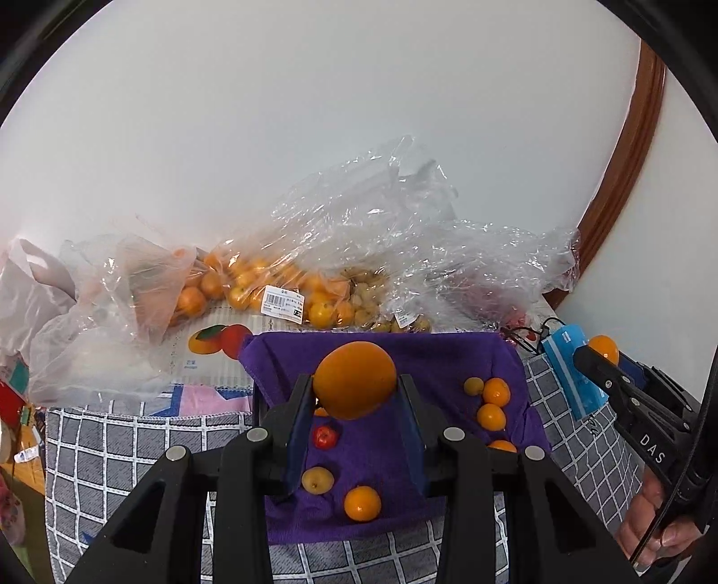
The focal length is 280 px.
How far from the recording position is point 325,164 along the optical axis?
0.32m

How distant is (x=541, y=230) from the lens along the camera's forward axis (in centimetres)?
46.3

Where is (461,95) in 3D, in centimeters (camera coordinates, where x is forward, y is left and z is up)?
(26.1, -14.1, 28.7)

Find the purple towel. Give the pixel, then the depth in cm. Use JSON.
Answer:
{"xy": [287, 355], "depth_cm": 28.9}

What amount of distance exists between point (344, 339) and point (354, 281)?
0.10 m

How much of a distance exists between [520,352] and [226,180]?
19.80 inches

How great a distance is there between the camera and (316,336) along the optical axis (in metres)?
0.30

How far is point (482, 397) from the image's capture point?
1.041 ft

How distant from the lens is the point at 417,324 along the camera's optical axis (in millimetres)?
365

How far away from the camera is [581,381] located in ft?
1.04

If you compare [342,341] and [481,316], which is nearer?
[342,341]

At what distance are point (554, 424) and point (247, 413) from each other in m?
0.42

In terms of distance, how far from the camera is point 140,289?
206mm

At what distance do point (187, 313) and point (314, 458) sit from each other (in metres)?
0.23

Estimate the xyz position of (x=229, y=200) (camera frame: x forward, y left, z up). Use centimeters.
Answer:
(31.9, 16.5, 14.8)

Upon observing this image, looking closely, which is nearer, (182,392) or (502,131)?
(182,392)

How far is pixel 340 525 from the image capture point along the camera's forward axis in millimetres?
181

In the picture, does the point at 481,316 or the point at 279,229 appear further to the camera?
the point at 481,316
